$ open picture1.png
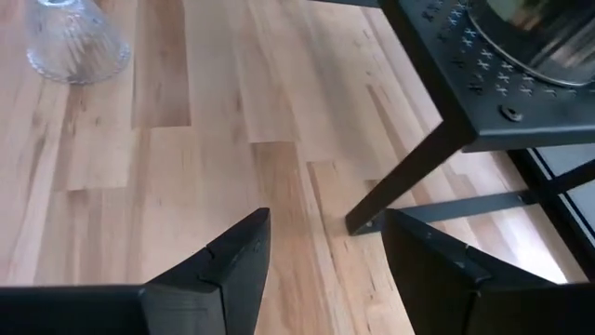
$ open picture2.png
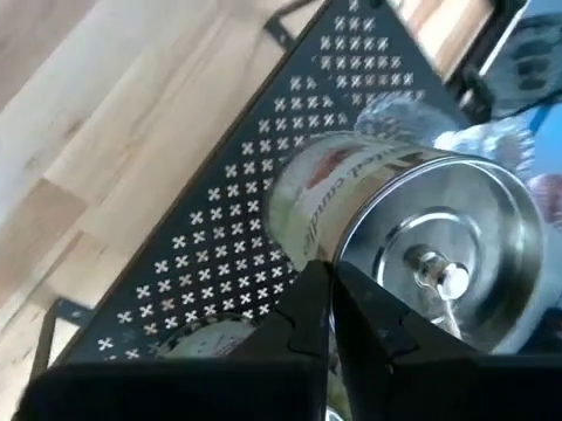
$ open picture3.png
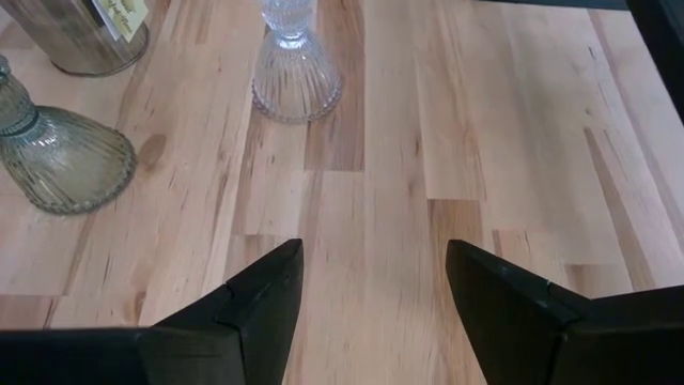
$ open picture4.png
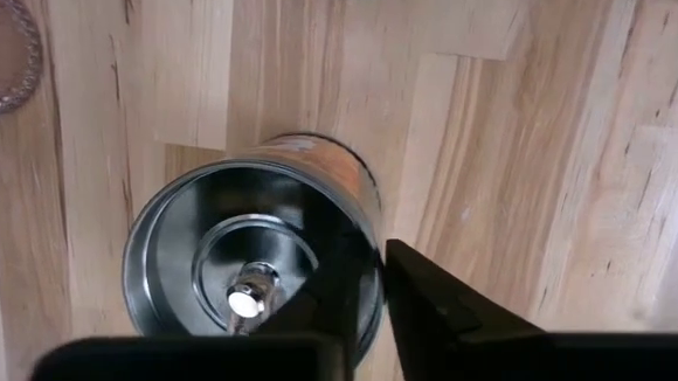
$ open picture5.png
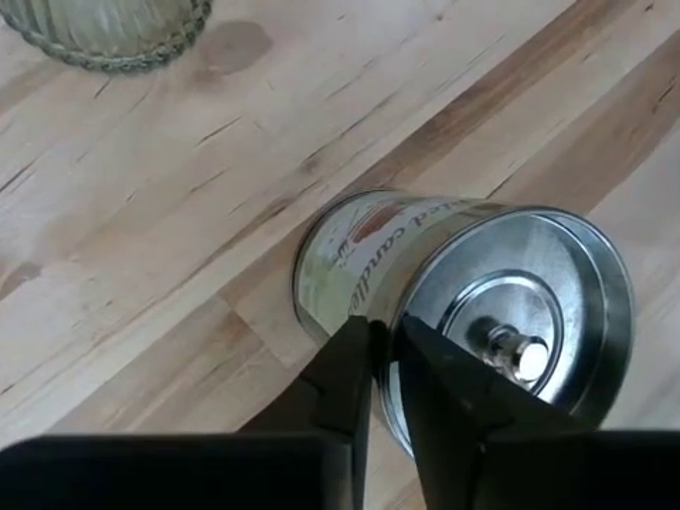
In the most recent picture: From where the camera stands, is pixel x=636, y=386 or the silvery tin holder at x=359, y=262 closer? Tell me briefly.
The nearer one is the silvery tin holder at x=359, y=262.
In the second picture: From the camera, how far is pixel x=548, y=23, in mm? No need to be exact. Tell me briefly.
The depth is 1375 mm.
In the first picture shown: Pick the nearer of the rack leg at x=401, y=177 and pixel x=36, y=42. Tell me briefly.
the rack leg at x=401, y=177
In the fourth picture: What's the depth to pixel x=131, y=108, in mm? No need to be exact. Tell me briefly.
Around 176 mm.
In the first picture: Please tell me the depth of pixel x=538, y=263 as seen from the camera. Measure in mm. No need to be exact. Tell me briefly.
Somewhere near 260 mm.
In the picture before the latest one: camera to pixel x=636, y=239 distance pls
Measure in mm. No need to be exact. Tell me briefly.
Around 178 mm.
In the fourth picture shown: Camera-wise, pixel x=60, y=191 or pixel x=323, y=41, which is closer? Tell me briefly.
Pretty sure it's pixel x=323, y=41.
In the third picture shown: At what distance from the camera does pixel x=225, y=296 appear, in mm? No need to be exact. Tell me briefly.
Maybe 67 mm.
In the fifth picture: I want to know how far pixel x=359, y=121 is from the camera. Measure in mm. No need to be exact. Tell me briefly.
About 161 mm from the camera.
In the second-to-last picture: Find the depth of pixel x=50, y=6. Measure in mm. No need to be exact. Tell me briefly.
165 mm.
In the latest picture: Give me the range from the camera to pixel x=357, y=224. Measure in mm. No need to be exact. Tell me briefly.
About 136 mm.
